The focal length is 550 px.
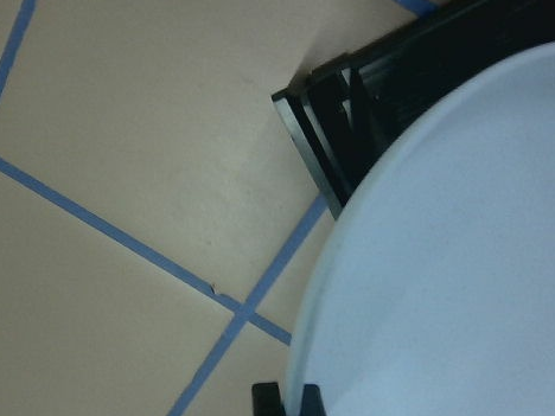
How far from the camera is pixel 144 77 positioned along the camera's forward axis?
0.35 metres

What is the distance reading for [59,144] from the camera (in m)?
0.37

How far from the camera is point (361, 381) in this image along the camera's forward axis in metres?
0.18

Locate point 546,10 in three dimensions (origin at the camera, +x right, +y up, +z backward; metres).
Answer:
(0.140, 0.104, -0.299)

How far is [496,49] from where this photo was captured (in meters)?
0.31

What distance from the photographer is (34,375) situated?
1.430 ft

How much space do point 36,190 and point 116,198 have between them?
6.1cm

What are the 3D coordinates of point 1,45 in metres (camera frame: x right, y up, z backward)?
(-0.184, 0.109, -0.359)

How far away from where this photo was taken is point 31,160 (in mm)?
380

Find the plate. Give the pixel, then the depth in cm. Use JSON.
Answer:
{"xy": [476, 288], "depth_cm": 18.5}

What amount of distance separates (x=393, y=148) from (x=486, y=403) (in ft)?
0.36

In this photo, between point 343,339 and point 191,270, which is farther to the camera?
point 191,270

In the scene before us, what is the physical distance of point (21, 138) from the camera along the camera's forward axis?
376 millimetres

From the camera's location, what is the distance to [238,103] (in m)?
0.35

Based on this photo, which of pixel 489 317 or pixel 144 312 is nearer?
pixel 489 317

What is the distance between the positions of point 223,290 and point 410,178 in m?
0.26

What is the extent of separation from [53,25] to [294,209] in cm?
19.7
